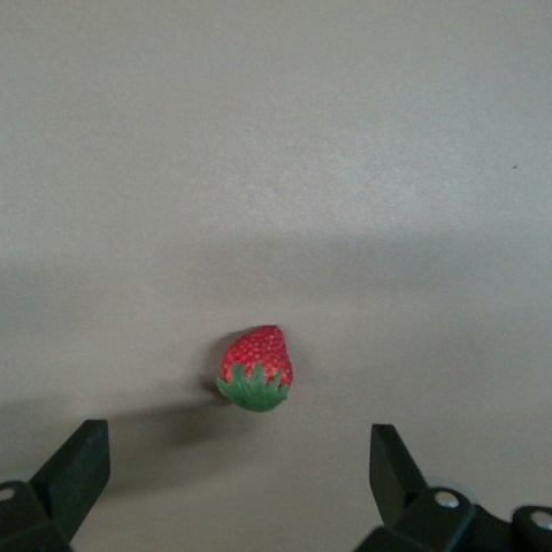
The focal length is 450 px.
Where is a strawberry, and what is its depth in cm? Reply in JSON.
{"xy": [255, 378], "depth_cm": 17.6}
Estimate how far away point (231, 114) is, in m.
0.192
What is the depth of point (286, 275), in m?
0.205
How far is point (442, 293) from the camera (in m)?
0.227
